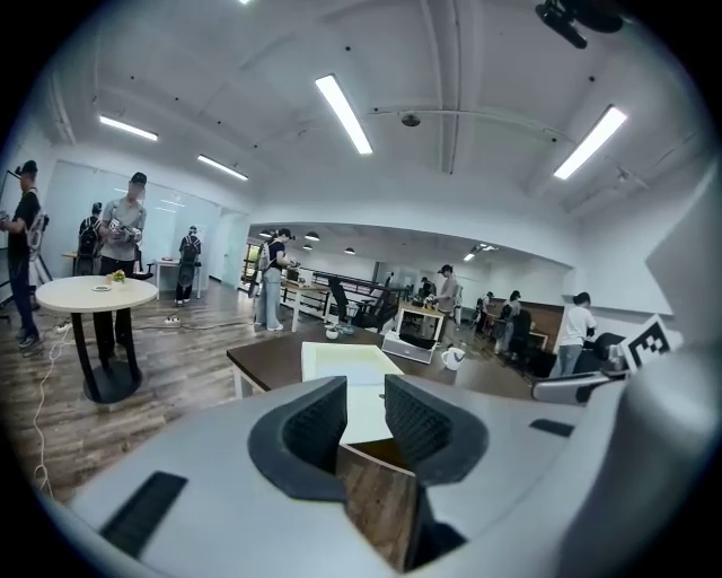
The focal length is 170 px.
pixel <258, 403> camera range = 0.06 meters
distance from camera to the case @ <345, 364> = 0.61 meters
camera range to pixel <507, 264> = 4.31 meters
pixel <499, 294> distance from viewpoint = 4.41 meters
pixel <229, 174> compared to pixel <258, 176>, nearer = pixel <229, 174>
